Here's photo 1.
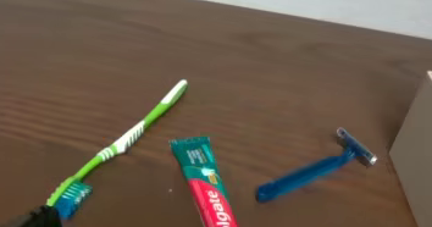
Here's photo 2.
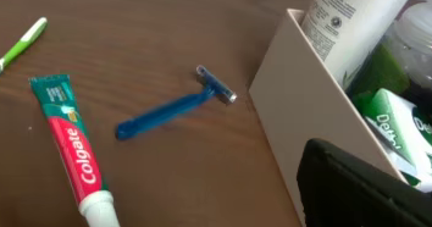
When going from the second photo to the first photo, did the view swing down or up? Up.
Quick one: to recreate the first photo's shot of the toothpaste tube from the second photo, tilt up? Yes.
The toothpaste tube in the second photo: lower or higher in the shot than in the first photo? Higher.
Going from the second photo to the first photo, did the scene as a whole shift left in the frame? No.
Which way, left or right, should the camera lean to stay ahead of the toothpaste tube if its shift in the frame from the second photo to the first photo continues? Right.
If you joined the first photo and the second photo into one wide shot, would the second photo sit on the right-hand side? Yes.
